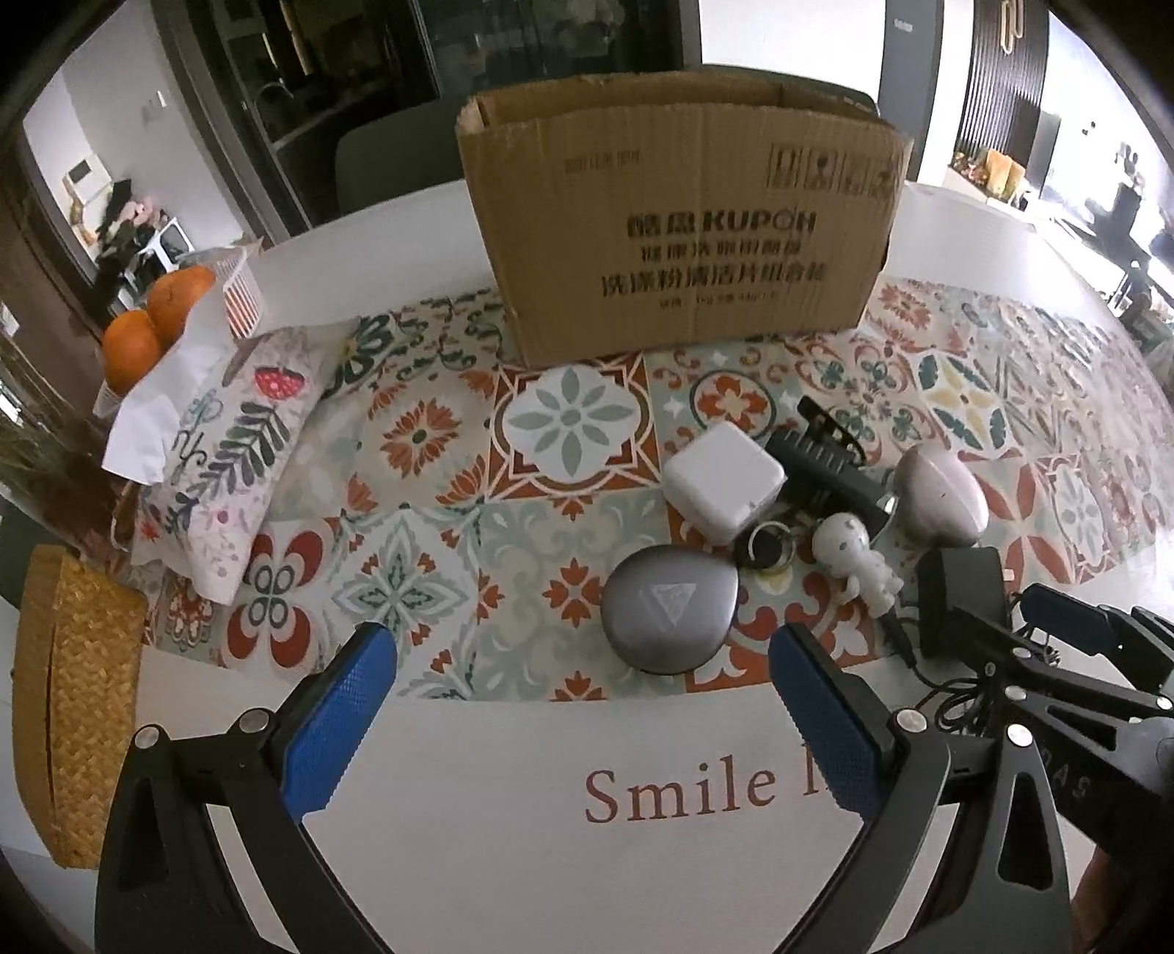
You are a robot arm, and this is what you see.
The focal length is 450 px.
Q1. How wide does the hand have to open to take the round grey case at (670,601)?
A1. Roughly 52 mm.

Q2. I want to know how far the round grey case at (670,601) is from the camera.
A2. Roughly 169 mm.

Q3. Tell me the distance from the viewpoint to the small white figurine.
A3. Roughly 171 mm.

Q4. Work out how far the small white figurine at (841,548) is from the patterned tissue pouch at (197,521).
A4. Roughly 337 mm.

